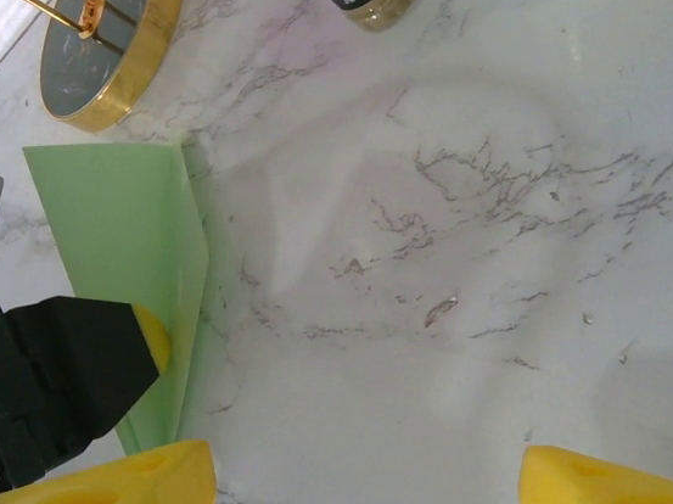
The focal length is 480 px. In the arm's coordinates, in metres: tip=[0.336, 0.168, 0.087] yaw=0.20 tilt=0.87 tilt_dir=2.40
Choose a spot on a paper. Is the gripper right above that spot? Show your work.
Paper: at (117, 201)
Going straight down, the gripper lands at: (501, 442)
Offset right in the picture ~ -0.182 m
Offset up in the picture ~ 0.111 m
Picture right, in the arm's axes = (cos(yaw), sin(yaw)) = (cos(0.20), sin(0.20)) = (0.980, 0.199)
Picture up, in the arm's axes = (-sin(yaw), cos(yaw)) = (-0.199, 0.980)
Move = offset right * picture right + offset up * picture up = -0.182 * (0.980, 0.199) + 0.111 * (-0.199, 0.980) = (-0.200, 0.073) m
New position = tip + move = (0.336, 0.168) + (-0.200, 0.073) = (0.136, 0.241) m
Length of the move = sqrt((-0.200)**2 + 0.073**2) = 0.213 m
Lined up (within 0.02 m)? 0.213 >= 0.02, so no
